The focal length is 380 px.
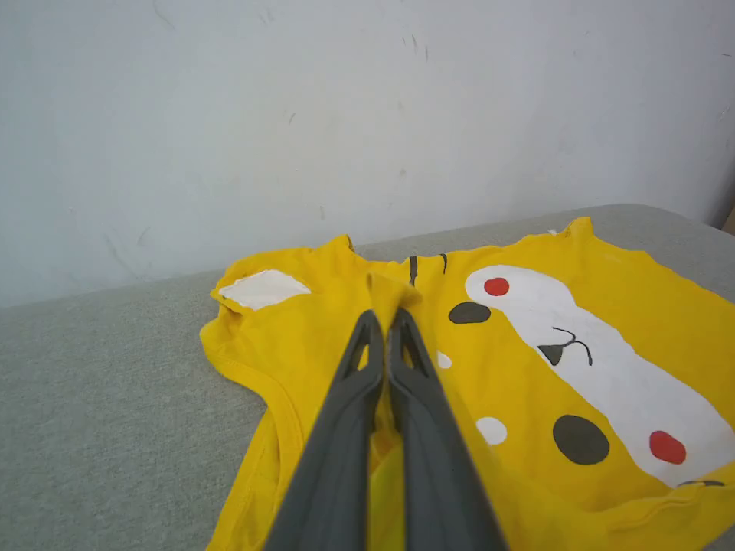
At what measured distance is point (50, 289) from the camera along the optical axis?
49.3 cm

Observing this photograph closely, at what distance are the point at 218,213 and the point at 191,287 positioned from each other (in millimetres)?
166

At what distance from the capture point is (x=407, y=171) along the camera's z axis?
0.561m

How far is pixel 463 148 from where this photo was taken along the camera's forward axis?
569mm

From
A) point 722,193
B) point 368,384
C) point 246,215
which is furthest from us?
point 722,193

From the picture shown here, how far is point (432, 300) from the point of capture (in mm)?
315

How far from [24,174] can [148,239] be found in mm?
136

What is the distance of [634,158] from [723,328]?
0.565m

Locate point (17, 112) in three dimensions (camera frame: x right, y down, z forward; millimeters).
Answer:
(-351, -164, 384)

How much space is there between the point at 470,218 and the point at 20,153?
597 mm

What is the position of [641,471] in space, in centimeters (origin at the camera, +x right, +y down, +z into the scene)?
(14.8, 10.7, 19.1)

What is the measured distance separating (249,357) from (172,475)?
7.6cm

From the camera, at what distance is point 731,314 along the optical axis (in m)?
0.289

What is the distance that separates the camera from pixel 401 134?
52.6 cm

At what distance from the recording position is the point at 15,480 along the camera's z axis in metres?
0.205

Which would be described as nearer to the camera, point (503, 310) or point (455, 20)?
point (503, 310)

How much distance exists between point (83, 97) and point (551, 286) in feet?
1.645

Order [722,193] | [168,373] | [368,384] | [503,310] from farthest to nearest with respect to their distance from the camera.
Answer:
[722,193] > [503,310] > [168,373] > [368,384]

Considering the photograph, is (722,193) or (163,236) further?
(722,193)

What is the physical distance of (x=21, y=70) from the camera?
0.366 meters

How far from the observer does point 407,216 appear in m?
0.605

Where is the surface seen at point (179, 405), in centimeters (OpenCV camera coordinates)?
(-11.6, 8.0, 24.2)

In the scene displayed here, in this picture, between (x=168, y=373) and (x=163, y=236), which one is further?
(x=163, y=236)
